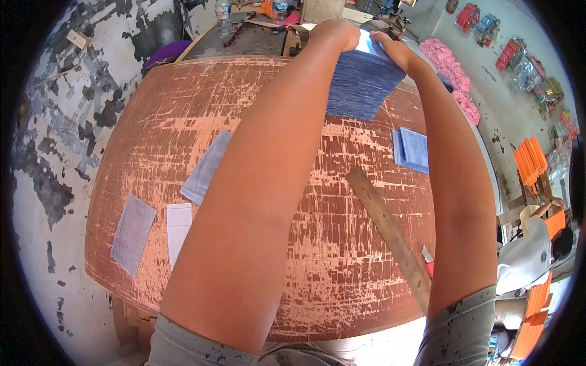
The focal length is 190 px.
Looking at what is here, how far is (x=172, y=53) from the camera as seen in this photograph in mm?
657

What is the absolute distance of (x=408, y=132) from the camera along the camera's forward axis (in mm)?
436

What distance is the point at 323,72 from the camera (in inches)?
7.10

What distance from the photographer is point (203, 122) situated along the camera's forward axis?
0.401 meters

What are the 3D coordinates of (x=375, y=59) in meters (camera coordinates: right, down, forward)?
(0.143, -0.227, 0.273)

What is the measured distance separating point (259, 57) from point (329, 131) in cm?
37.2

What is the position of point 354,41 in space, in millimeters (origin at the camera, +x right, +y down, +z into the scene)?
(98, -241, 247)

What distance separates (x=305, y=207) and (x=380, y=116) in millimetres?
341

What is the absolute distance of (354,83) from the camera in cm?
34.7

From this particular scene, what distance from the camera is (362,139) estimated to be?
16.95 inches

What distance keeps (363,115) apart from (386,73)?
148 millimetres

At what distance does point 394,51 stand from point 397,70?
47mm

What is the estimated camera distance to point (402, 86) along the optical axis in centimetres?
55.4

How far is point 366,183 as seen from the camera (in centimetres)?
38.7

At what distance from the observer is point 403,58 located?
25.1 centimetres

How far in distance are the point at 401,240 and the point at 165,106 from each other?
69.4 centimetres

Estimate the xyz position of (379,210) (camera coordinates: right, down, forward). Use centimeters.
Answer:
(17.0, 6.2, 36.6)

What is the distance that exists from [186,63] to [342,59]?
56.7 centimetres
